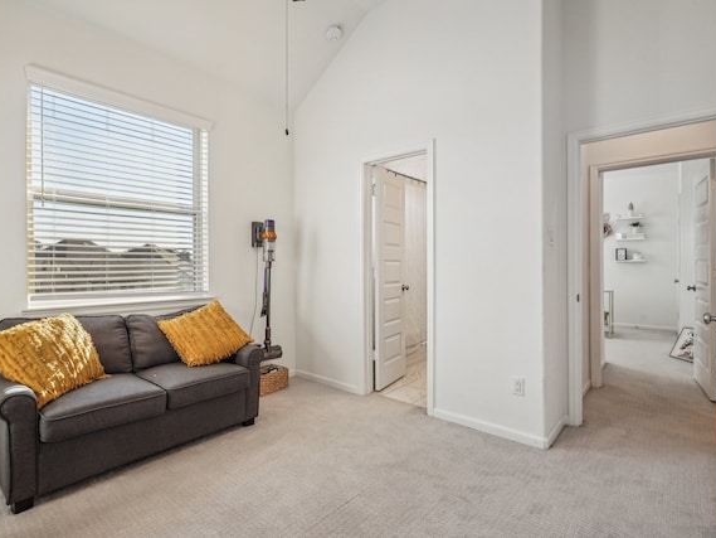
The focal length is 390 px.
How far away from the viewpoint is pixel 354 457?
244 cm

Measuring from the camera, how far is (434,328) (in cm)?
311

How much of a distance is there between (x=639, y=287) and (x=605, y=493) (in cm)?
673

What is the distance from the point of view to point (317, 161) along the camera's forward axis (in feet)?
13.0

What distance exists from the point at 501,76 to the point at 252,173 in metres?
2.32

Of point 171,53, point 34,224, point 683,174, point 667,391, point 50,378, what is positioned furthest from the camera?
point 683,174

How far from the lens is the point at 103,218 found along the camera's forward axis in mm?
2882

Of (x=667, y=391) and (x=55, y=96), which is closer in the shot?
(x=55, y=96)

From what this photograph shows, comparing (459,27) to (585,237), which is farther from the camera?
(585,237)

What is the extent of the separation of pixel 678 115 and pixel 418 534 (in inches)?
113

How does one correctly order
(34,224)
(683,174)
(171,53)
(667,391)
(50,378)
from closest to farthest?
(50,378) → (34,224) → (171,53) → (667,391) → (683,174)

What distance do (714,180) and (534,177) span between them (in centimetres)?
212

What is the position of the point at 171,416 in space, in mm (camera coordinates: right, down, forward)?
(-1171, 923, 2425)

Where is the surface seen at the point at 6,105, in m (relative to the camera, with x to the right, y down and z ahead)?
(-2.21, -1.03, 2.40)

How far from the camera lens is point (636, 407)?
336 centimetres

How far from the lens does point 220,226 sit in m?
3.56

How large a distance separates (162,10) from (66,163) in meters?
1.32

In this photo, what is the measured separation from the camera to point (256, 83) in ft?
12.2

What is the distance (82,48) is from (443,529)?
12.2ft

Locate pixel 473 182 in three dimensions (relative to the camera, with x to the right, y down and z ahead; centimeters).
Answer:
(84, -64, 290)

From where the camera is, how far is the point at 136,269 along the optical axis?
308 cm

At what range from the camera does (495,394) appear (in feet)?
9.25

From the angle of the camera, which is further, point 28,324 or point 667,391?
point 667,391
